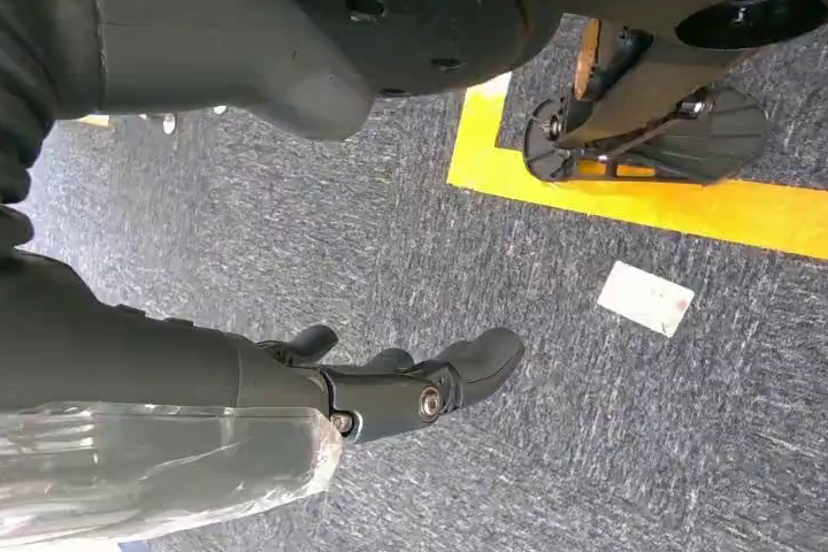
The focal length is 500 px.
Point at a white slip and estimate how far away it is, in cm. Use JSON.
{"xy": [645, 297], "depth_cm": 53.3}
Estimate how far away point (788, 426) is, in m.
0.463
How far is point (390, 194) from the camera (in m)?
0.739
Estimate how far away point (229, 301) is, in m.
0.996
